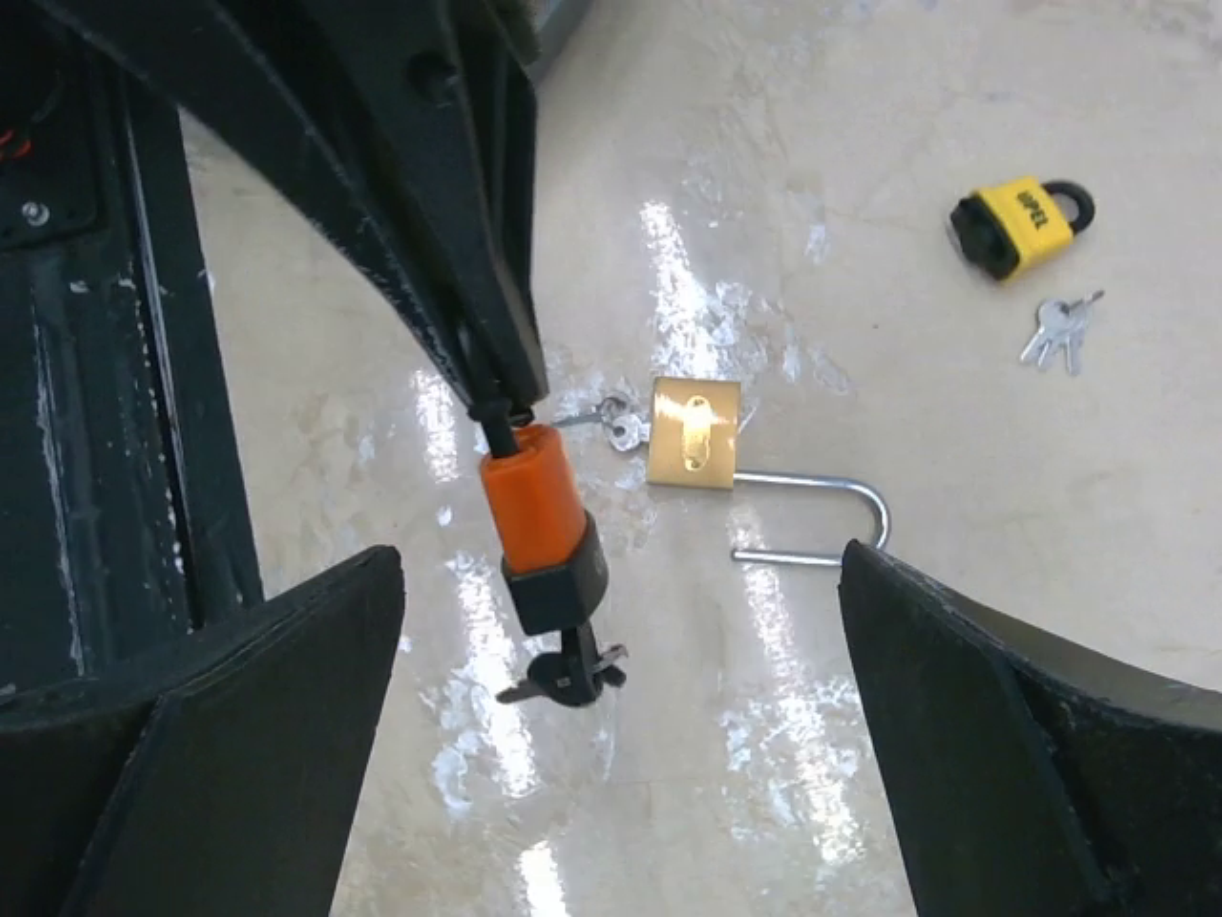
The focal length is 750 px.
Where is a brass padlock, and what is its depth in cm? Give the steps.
Position in the image: (694, 415)
Edges: (690, 486), (698, 380)
Size in the image = √((698 − 690)² + (486 − 380)²) = 106 px
Actual size ≈ 5.6 cm
Distance = focal length × actual size ÷ size in the image = 750 × 5.6 ÷ 106 = 39.6 cm
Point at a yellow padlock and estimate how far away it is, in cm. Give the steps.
Position in the image: (1012, 228)
Edges: (961, 251), (1081, 187)
Size in the image = √((1081 − 961)² + (251 − 187)²) = 136 px
Actual size ≈ 7.2 cm
Distance = focal length × actual size ÷ size in the image = 750 × 7.2 ÷ 136 = 39.7 cm
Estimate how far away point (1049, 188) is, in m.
0.399
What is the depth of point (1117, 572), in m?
0.376
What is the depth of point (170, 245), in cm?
44.5
